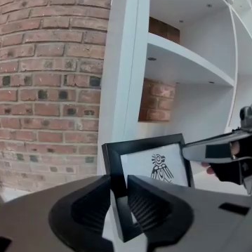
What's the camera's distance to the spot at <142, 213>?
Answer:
8.2 centimetres
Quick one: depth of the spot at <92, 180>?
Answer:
8.7 centimetres
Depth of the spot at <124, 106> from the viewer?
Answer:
12.6 centimetres
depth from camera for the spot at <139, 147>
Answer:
12.6 centimetres
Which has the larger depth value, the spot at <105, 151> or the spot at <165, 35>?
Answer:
the spot at <165, 35>
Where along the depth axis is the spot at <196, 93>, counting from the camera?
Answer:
30.4 centimetres
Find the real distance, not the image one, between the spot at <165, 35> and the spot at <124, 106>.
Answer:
52.8 centimetres
